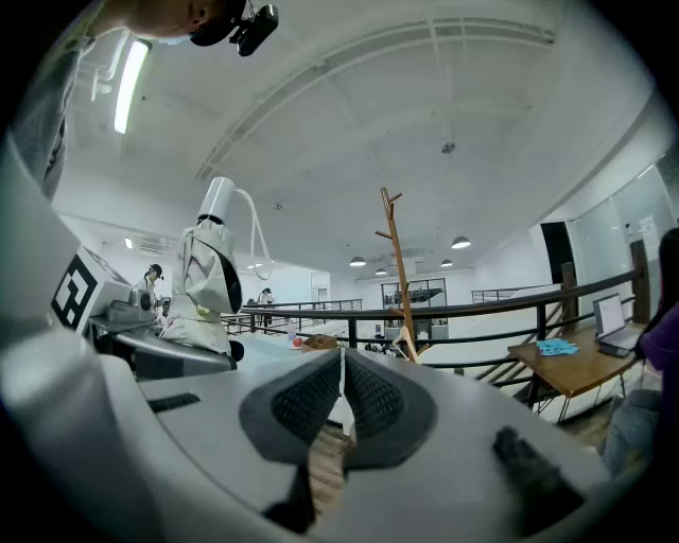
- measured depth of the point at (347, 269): 21.0 feet
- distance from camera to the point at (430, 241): 17.1 feet
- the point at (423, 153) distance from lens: 7.7 feet
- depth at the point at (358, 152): 8.0 feet
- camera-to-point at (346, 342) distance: 4.2 feet
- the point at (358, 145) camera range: 7.6 feet
